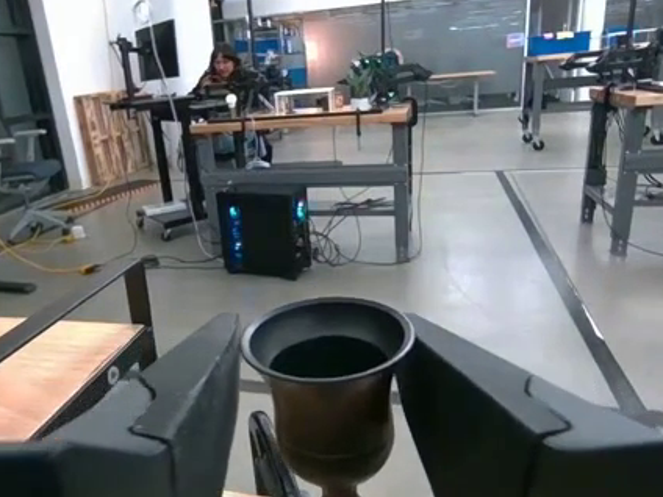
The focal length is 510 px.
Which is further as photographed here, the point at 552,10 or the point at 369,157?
the point at 552,10

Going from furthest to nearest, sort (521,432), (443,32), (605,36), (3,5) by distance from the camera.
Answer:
(443,32) > (605,36) > (3,5) > (521,432)

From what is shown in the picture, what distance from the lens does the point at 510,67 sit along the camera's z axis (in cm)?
558.9

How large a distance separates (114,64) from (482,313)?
481.0 cm

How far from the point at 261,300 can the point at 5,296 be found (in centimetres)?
151.3

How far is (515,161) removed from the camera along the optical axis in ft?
16.493

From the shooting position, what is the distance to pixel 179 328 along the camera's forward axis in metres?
2.281

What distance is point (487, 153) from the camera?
17.930 ft

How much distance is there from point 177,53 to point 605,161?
2.770 m

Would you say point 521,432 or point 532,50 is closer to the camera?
point 521,432

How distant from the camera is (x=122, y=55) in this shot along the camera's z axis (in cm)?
326.6

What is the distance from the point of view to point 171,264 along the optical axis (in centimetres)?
304.3

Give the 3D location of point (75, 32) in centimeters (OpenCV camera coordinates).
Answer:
(-253.8, -215.6, 475.0)

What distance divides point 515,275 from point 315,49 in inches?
140.31

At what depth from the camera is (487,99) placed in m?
5.784

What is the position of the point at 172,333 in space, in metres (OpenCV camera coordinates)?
(-0.724, 0.388, 2.251)

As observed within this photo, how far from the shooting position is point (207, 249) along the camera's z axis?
326.2 centimetres

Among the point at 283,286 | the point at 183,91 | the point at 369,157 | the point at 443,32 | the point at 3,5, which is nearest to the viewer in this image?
the point at 283,286

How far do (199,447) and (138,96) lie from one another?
3.680m

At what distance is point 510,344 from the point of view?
2.101m

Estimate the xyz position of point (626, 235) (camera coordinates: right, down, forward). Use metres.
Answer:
(1.555, -0.071, 2.859)

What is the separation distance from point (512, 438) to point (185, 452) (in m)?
0.041
